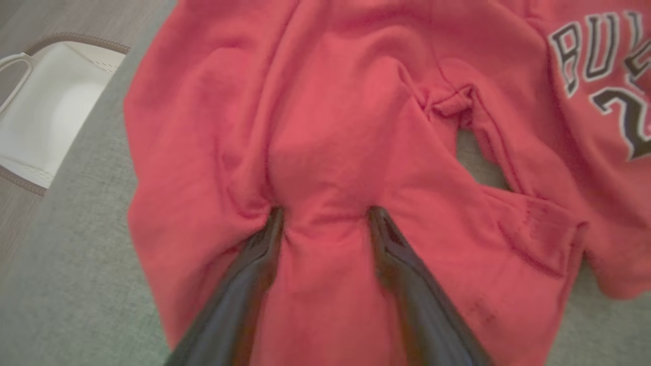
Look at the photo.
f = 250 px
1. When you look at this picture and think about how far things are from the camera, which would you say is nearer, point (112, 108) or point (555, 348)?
Point (555, 348) is nearer the lens.
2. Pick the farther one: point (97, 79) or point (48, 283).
Point (97, 79), it's more distant.
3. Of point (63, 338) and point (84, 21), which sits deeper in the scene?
Point (84, 21) is farther.
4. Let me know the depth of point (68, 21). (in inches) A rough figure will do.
That's 22 inches.
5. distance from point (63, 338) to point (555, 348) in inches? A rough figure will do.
Roughly 8 inches.
